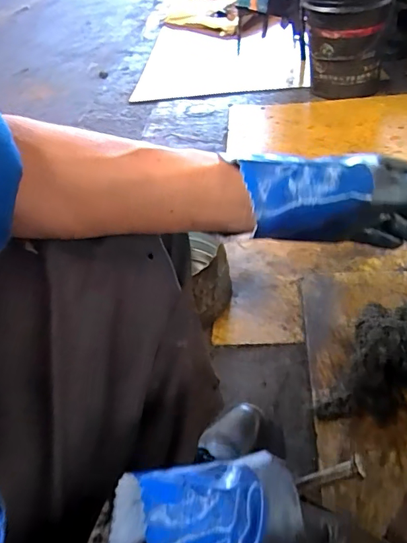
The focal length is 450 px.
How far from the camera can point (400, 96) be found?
4.895ft

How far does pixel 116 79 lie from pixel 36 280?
6.536 ft

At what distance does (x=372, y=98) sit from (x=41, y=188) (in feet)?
4.863

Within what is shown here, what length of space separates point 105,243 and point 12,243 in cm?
7.8

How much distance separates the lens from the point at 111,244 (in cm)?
39.0

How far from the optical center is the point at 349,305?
89.8 cm

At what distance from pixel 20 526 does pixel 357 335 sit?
59.4cm

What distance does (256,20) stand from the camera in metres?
2.073

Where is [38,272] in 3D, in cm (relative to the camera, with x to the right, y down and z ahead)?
(-14.0, 0.0, 40.1)

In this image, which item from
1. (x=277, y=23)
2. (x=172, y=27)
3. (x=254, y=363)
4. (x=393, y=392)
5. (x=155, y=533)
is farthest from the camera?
(x=172, y=27)

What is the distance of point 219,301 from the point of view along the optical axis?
925 millimetres

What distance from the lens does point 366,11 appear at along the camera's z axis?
1.305 meters

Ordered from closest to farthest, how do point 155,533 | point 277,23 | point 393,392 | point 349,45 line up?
point 155,533 → point 393,392 → point 349,45 → point 277,23

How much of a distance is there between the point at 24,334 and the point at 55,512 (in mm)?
142

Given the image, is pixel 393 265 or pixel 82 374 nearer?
pixel 82 374

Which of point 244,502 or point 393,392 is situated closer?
point 244,502

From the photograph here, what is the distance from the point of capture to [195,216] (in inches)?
14.10

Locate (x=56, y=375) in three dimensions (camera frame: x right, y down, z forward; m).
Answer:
(-0.123, 0.086, 0.405)

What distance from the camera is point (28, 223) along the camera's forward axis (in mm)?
360

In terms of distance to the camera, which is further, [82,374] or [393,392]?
[393,392]

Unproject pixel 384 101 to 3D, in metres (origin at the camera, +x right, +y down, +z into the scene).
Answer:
(0.639, -0.598, 1.485)

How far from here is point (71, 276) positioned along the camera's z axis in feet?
1.303

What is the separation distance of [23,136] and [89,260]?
113 millimetres
